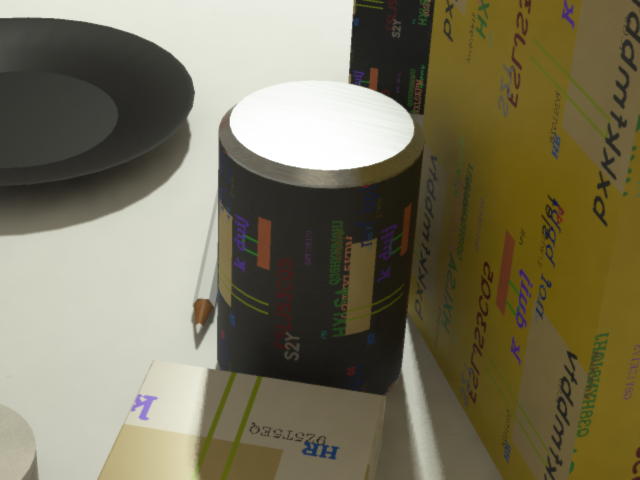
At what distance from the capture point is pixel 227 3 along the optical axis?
848 millimetres

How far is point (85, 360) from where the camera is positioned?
0.553 m

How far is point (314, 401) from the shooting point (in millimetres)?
496

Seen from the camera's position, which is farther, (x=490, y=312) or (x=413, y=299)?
(x=413, y=299)

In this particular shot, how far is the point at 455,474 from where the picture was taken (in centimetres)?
50.8

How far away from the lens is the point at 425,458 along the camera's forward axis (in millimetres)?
514

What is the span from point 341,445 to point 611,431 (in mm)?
92

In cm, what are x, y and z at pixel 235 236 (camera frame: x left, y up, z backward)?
(3.0, 0.1, -49.7)

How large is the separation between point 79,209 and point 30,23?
0.172m

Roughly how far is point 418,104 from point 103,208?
186 millimetres

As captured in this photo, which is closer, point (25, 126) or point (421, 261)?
point (421, 261)

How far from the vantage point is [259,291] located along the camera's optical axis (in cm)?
50.0

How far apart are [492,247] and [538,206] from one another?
4.5 centimetres

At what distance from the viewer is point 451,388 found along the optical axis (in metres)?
0.547

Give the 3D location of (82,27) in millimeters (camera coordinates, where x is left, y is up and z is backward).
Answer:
(132, 118, -771)

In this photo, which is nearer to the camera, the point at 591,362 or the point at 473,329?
the point at 591,362

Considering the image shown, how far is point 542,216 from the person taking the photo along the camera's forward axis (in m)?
0.445

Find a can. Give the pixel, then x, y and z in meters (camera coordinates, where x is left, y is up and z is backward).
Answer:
[316,234], at (0.001, 0.002, -0.479)
